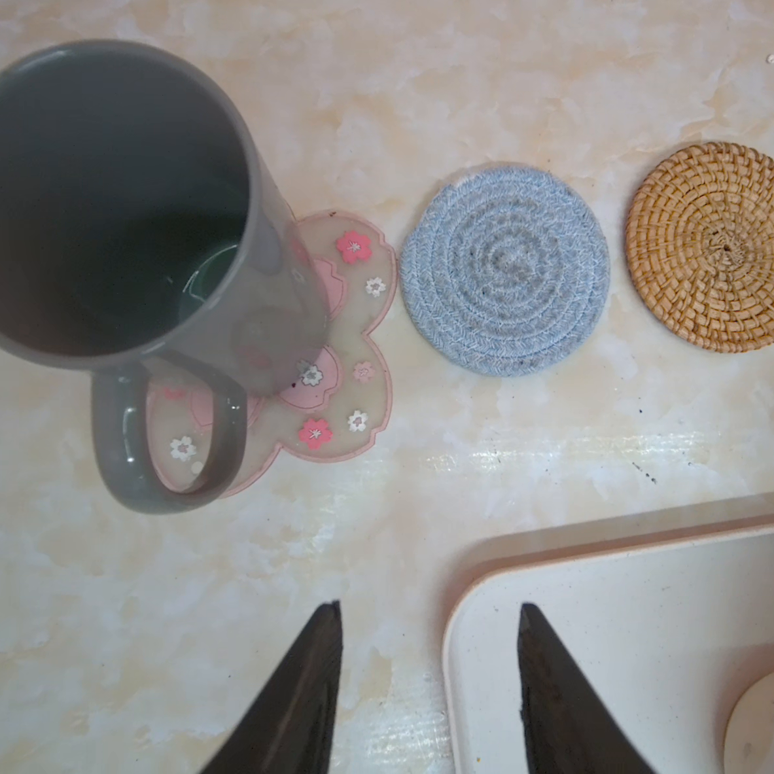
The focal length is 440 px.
- Thinking about the pink flower coaster near x=326, y=418, would the grey cup need to go farther away from the camera or closer to the camera to end up in the same spot?
Options: farther | closer
- farther
- versus the grey cup, is the grey-blue coaster near x=505, y=252 farther or closer in camera depth?
Options: closer | farther
- farther
- At a 10 inches opening, is the grey-blue coaster near x=505, y=252 narrow enough for the gripper fingers?
Options: No | Yes
- Yes
- Which way, left or right, should the grey-blue coaster near x=505, y=252 be dragged across the image to reach the grey cup?
Options: right | left
- left
- If the robot picked up the grey-blue coaster near x=505, y=252, which horizontal direction would it need to carry it to reach the pink flower coaster near x=326, y=418?
Options: right | left
- left
- In this photo, which way must the pink flower coaster near x=326, y=418 travel vertically to reach the grey cup: up or down?
Options: down | up
- up
